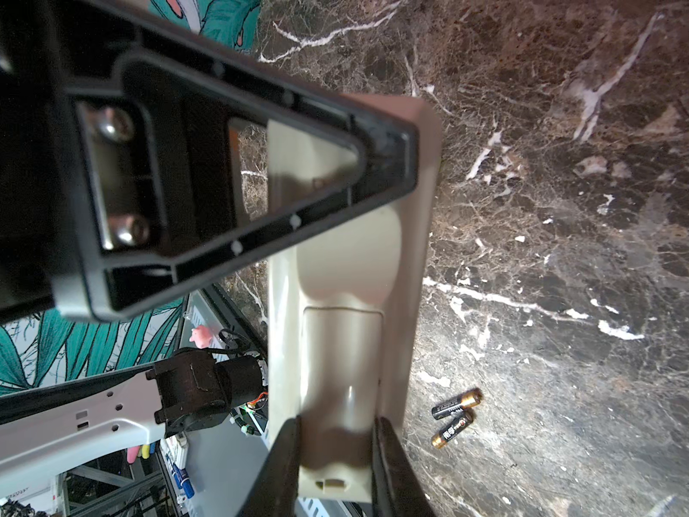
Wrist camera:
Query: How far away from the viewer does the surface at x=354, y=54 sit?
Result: 33.5 centimeters
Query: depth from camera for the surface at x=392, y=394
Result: 9.0 centimeters
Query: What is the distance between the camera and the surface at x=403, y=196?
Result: 7.2 centimeters
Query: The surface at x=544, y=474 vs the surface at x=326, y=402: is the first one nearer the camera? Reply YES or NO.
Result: NO
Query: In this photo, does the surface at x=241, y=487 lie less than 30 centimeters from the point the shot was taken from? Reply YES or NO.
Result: NO
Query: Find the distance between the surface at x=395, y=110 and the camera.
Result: 7.5 centimeters
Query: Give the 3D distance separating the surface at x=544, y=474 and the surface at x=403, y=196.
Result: 25.3 centimeters
